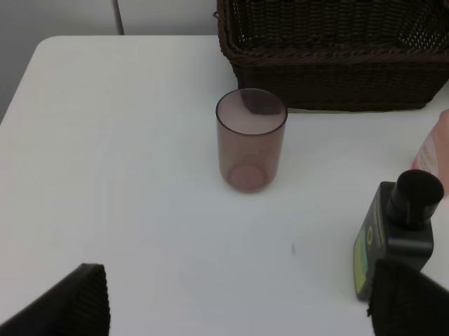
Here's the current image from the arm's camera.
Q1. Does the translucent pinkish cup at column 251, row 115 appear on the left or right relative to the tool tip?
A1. right

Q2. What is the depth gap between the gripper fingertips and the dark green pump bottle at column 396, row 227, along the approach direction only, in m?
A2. about 0.170 m

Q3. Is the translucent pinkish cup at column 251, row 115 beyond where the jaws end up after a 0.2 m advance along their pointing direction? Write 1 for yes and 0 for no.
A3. 1

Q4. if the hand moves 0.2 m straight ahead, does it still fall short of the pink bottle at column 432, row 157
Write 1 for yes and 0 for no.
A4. 1

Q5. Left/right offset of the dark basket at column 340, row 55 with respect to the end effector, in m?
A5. right: 0.120 m

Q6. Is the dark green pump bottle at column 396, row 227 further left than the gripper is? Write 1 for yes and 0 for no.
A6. 0

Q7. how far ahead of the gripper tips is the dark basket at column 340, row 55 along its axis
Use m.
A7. about 0.370 m

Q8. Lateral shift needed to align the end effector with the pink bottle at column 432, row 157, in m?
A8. right: 0.208 m

